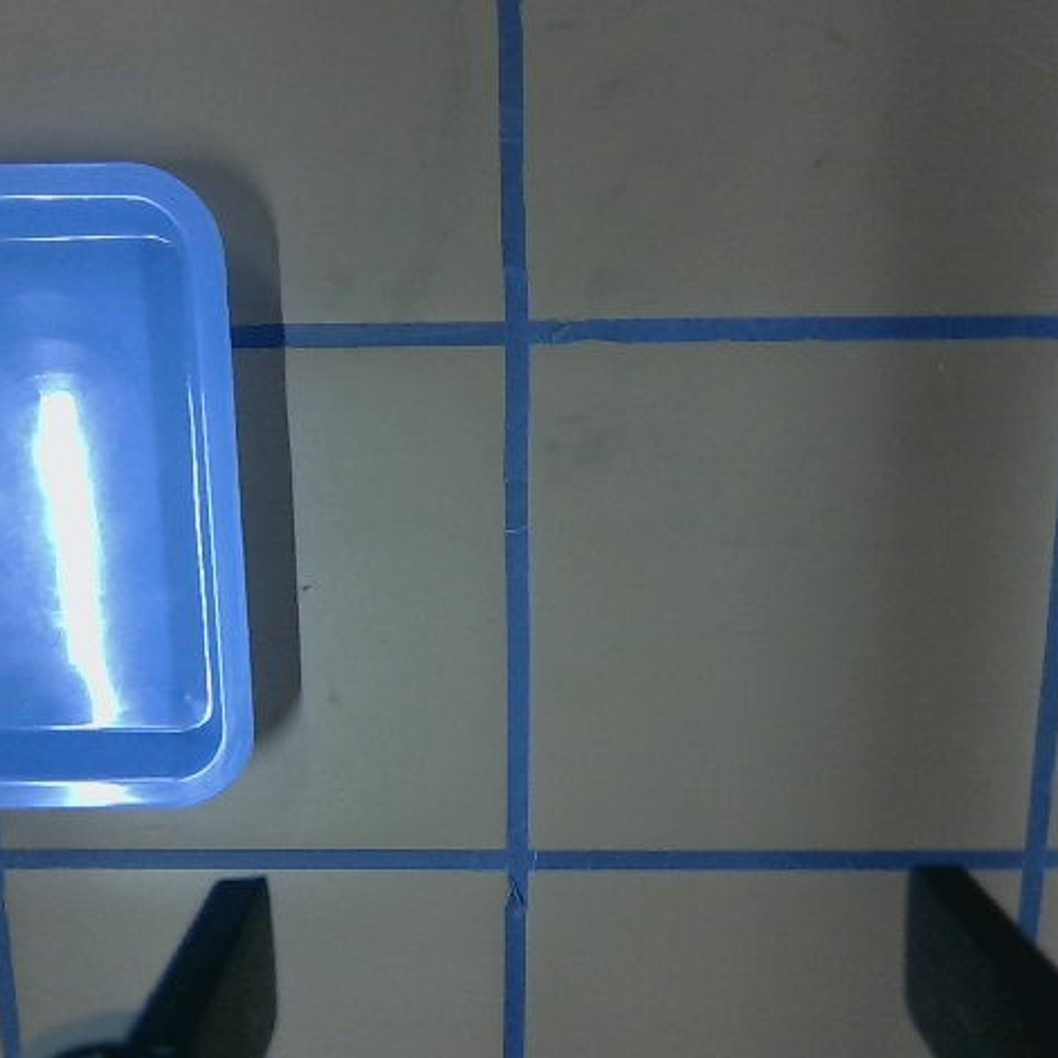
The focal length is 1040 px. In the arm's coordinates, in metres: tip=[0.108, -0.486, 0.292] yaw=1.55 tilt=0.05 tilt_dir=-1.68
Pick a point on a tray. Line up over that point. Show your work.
Tray: at (14, 591)
Where the gripper would land: (571, 577)
Error right in the image: about -0.247 m
Error up in the image: about -0.002 m
Image right, in the arm's axes = (cos(yaw), sin(yaw)) = (cos(1.55), sin(1.55)) = (0.021, 1.000)
Image up, in the arm's axes = (-sin(yaw), cos(yaw)) = (-1.000, 0.021)
Move = error right * image right + error up * image up = -0.247 * (0.021, 1.000) + (-0.002) * (-1.000, 0.021) = (-0.003, -0.247) m
Goal = tip + move = (0.108, -0.486) + (-0.003, -0.247) = (0.105, -0.733) m
Length of the move = sqrt((-0.003)^2 + (-0.247)^2) = 0.247 m
Lined up before moving (within 0.02 m)? 0.247 >= 0.02, so no
